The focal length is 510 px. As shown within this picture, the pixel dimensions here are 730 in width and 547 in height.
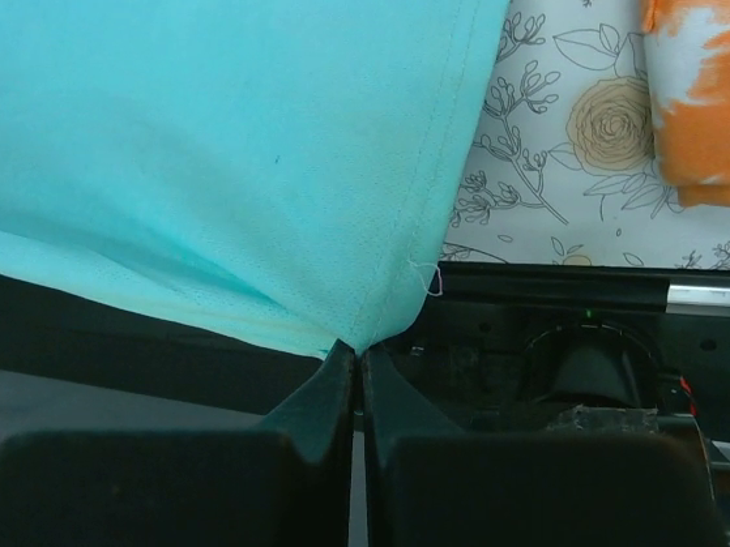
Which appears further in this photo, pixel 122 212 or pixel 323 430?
pixel 122 212

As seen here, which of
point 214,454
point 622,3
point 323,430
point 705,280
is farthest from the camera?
point 705,280

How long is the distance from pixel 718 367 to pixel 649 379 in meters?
0.053

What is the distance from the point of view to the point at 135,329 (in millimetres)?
376

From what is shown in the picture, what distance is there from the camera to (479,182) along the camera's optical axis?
9.48 inches

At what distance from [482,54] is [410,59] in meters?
0.029

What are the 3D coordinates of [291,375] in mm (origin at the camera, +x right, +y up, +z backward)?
(-48, -67, -340)

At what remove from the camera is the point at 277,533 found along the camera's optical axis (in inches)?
1.45

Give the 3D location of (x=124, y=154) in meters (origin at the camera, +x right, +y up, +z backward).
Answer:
(-0.115, 0.057, -0.243)

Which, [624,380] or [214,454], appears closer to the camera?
[214,454]

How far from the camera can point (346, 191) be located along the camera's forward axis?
208 millimetres

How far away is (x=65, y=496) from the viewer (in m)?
0.031

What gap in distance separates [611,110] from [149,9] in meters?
0.211

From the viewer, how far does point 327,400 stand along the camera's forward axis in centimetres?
9.1

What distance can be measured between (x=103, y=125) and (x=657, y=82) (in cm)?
24.0

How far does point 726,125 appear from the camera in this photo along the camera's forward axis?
0.164 meters

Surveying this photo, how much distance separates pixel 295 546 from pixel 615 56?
21.7 centimetres

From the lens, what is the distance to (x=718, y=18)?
152 millimetres

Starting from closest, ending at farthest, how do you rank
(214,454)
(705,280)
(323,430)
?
(214,454)
(323,430)
(705,280)

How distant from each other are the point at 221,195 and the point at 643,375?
0.633ft

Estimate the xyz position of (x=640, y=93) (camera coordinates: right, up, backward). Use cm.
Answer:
(11.0, 7.2, -20.3)

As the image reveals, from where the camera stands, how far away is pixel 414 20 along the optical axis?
20.4cm
